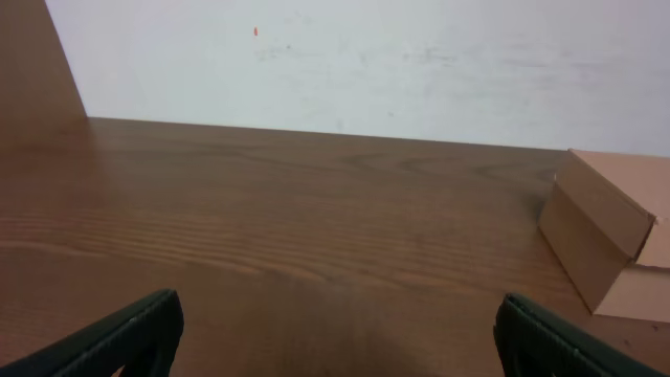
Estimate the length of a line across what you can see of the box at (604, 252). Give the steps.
True size ~ 15.6 cm
Edges: (604, 153), (604, 313)
Apparent size = 313 - 153 = 160 px
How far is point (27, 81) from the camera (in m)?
0.550
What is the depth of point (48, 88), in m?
0.588
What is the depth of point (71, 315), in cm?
28.8
